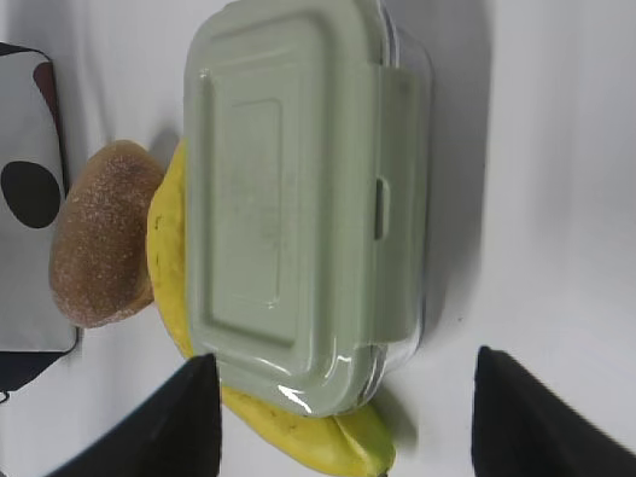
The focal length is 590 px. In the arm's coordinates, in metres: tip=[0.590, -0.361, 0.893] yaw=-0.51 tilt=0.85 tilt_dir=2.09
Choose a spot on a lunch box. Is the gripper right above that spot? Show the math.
Lunch box: at (299, 205)
Going straight down, the gripper lands at: (557, 338)
Gap right in the picture ≈ -0.059 m
Gap up in the picture ≈ 0.044 m
Picture right, in the arm's axes = (cos(yaw), sin(yaw)) = (cos(-0.51), sin(-0.51)) = (0.873, -0.488)
Picture up, in the arm's axes = (-sin(yaw), cos(yaw)) = (0.488, 0.873)
Move = gap right × picture right + gap up × picture up = -0.059 × (0.873, -0.488) + 0.044 × (0.488, 0.873) = (-0.030, 0.067) m
New position = tip + move = (0.590, -0.361) + (-0.030, 0.067) = (0.560, -0.294) m
Distance to move = √((-0.030)² + 0.067²) = 0.073 m
Lined up (within 0.02 m)? 0.073 ≥ 0.02, so no
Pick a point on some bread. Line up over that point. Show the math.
Bread: at (106, 249)
Going straight down, the gripper lands at: (557, 338)
Gap right in the picture ≈ -0.228 m
Gap up in the picture ≈ 0.031 m
Picture right, in the arm's axes = (cos(yaw), sin(yaw)) = (cos(-0.51), sin(-0.51)) = (0.873, -0.488)
Picture up, in the arm's axes = (-sin(yaw), cos(yaw)) = (0.488, 0.873)
Move = gap right × picture right + gap up × picture up = -0.228 × (0.873, -0.488) + 0.031 × (0.488, 0.873) = (-0.184, 0.138) m
New position = tip + move = (0.590, -0.361) + (-0.184, 0.138) = (0.406, -0.223) m
Distance to move = √((-0.184)² + 0.138²) = 0.230 m
Already lined up (within 0.02 m)? 0.230 ≥ 0.02, so no
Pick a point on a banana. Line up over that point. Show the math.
Banana: at (303, 440)
Going straight down, the gripper lands at: (557, 338)
Gap right in the picture ≈ -0.092 m
Gap up in the picture ≈ -0.047 m
Picture right, in the arm's axes = (cos(yaw), sin(yaw)) = (cos(-0.51), sin(-0.51)) = (0.873, -0.488)
Picture up, in the arm's axes = (-sin(yaw), cos(yaw)) = (0.488, 0.873)
Move = gap right × picture right + gap up × picture up = -0.092 × (0.873, -0.488) + (-0.047) × (0.488, 0.873) = (-0.103, 0.004) m
New position = tip + move = (0.590, -0.361) + (-0.103, 0.004) = (0.487, -0.357) m
Distance to move = √((-0.103)² + 0.004²) = 0.103 m
Already lined up (within 0.02 m)? 0.103 ≥ 0.02, so no
